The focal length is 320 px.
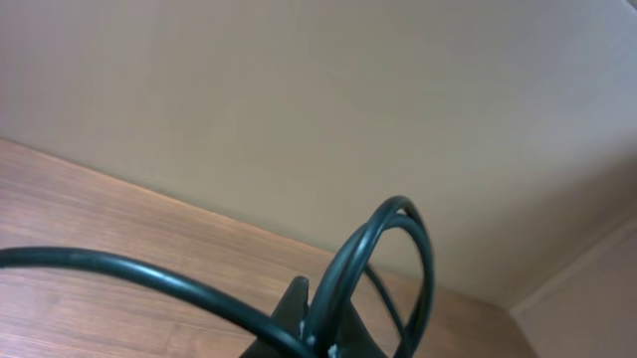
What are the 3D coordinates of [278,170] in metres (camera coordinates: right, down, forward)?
(-0.090, -0.020, 0.709)

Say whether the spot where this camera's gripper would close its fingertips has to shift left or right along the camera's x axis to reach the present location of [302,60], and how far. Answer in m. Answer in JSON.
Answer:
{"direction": "left", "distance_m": 0.030}

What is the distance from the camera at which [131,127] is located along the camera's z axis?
63.4 centimetres

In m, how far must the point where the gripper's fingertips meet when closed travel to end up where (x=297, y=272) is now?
0.644

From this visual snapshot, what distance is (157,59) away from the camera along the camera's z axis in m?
0.569

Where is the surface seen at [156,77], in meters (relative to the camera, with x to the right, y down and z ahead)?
(-0.297, -0.188, 0.586)

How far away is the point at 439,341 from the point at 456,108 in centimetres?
53.8

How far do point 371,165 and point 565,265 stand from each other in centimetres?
68.6

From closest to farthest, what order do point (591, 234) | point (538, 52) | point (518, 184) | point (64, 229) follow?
point (64, 229) → point (538, 52) → point (518, 184) → point (591, 234)

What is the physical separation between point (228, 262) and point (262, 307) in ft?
0.382

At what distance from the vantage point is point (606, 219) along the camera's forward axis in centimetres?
83.4

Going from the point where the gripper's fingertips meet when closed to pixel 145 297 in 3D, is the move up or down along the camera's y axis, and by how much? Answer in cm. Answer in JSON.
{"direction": "down", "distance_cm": 15.6}

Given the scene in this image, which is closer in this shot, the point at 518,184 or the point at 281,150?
the point at 281,150

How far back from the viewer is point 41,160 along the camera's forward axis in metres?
0.624

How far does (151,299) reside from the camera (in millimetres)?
516

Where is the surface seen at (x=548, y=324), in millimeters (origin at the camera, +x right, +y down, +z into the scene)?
(653, 412, 906)

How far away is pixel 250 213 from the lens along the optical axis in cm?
76.4

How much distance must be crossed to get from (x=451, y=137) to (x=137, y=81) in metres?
0.633

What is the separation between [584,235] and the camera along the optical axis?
2.821 feet

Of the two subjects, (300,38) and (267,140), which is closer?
(300,38)

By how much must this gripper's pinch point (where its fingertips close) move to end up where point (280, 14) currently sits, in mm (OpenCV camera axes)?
(-65, -316, 452)

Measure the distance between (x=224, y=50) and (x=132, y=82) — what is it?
0.182 meters

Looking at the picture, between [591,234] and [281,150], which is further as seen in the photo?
[591,234]

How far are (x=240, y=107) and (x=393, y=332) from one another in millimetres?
581

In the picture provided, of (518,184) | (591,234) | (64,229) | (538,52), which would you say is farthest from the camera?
(591,234)

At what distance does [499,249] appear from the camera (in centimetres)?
87.4

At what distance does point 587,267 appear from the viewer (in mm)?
868
